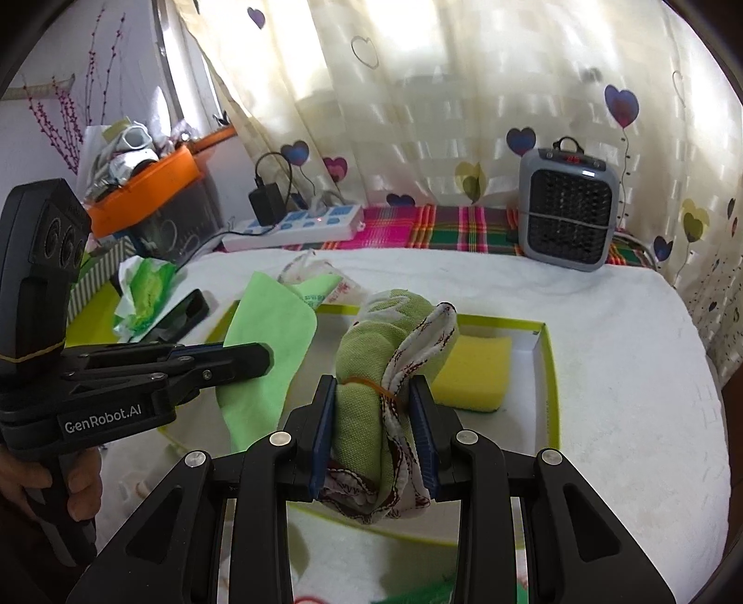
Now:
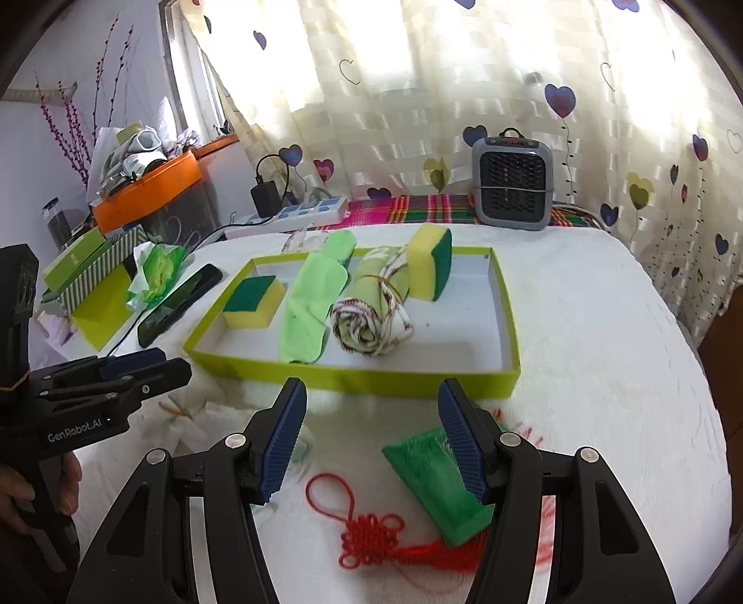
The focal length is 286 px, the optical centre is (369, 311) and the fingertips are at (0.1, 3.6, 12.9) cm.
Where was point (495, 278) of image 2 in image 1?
[543, 361]
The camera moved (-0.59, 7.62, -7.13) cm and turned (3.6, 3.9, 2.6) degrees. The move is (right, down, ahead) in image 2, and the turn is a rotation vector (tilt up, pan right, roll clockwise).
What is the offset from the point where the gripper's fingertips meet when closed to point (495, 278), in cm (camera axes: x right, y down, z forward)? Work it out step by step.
Same point in image 1: (543, 361)
Lens distortion: too large to triangulate
Estimated depth ≈ 24.3 cm
Right of the camera ≈ 11.6 cm
Down from the camera ≈ -3.1 cm
Offset = (right, down, depth) - fingertips = (11.6, -3.1, 24.3) - (0.1, 3.6, 12.9) = (11.5, -6.7, 11.4) cm
Between the fingers? no
